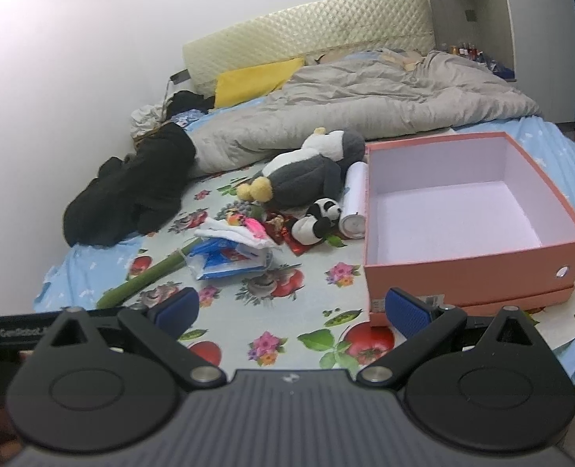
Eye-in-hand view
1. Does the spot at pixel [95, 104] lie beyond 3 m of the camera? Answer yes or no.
no
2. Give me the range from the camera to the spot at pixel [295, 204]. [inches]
24 in
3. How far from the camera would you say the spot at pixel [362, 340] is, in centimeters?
37 cm
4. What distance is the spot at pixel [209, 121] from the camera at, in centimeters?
150 cm
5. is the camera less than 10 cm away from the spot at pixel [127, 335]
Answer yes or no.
yes
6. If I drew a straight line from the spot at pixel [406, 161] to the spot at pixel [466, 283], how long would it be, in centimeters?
34 cm
